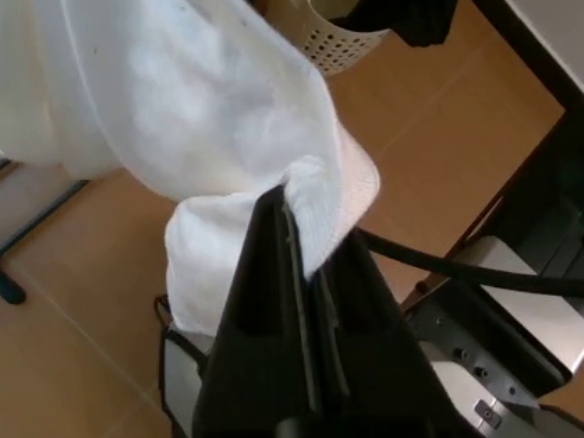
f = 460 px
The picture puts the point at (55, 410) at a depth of 104.1 centimeters.
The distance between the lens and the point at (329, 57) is 120.2 centimeters.
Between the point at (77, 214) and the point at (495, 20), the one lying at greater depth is the point at (495, 20).
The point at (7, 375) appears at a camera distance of 102.0 centimeters.
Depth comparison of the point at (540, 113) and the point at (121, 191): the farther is the point at (540, 113).
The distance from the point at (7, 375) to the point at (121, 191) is 51.6 centimeters.
